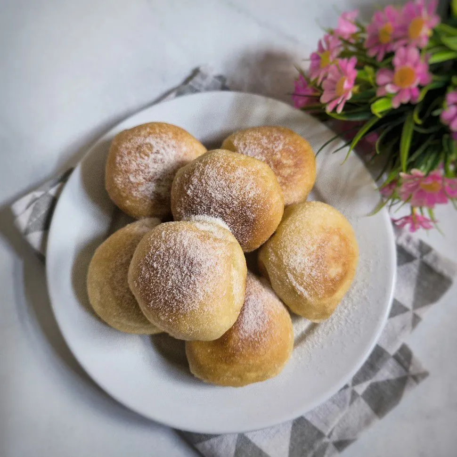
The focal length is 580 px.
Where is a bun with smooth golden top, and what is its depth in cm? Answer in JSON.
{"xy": [311, 259], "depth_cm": 39.1}
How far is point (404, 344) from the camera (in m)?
0.455
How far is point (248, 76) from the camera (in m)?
0.475
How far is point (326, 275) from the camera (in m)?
0.393
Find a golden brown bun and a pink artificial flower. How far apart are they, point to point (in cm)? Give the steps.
Golden brown bun: pixel (190, 279), depth: about 36.1 cm
Pink artificial flower: pixel (403, 77), depth: about 35.8 cm
Difference across the image: about 18.1 cm
Depth difference = 36.1 - 35.8 = 0.3 cm
Distance = sqrt(difference across the image^2 + depth difference^2) = sqrt(18.1^2 + 0.3^2) = 18.1 cm
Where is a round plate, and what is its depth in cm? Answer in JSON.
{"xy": [159, 355], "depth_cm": 42.0}
